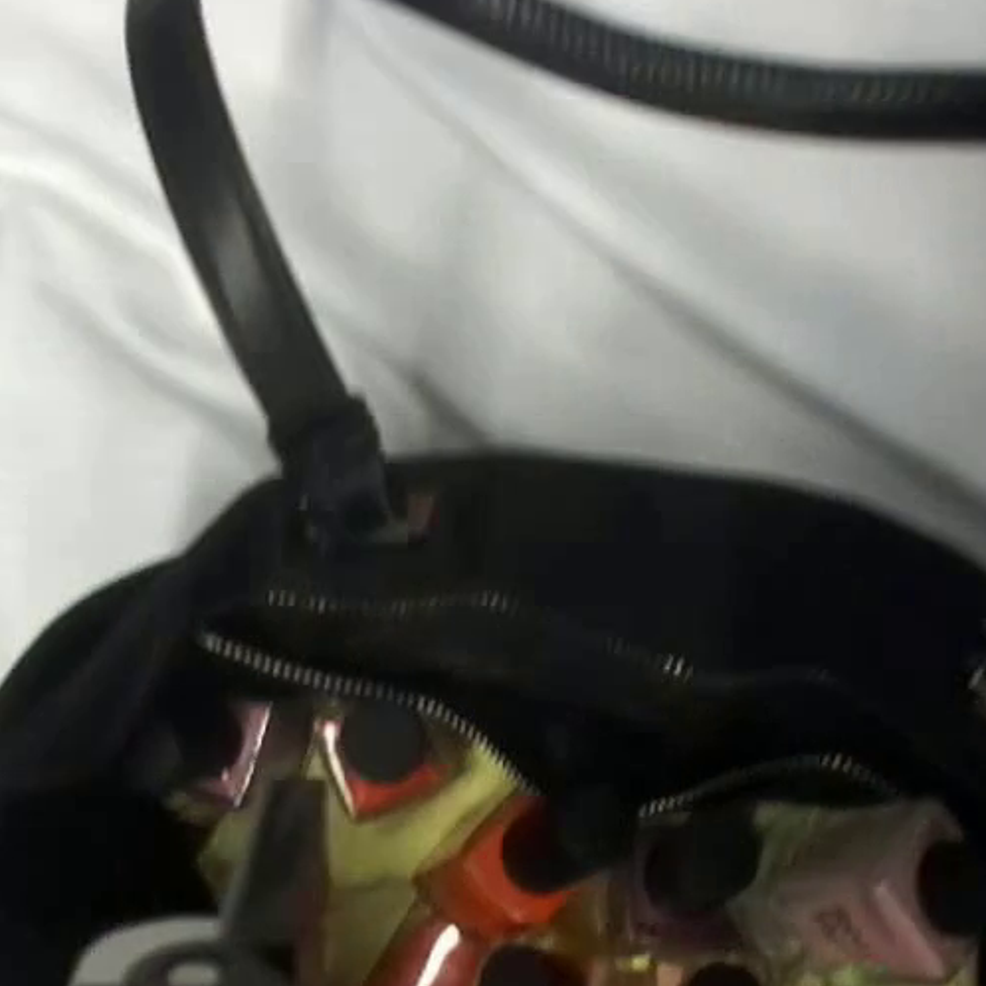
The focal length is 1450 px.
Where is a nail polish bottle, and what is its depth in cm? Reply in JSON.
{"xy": [830, 911], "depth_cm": 28.5}
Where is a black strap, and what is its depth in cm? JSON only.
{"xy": [876, 103], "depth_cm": 30.1}
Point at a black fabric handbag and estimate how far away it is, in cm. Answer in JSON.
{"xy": [690, 634], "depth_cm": 28.4}
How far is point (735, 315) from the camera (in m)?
0.324
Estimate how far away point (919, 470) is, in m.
0.326
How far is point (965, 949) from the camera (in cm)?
27.9
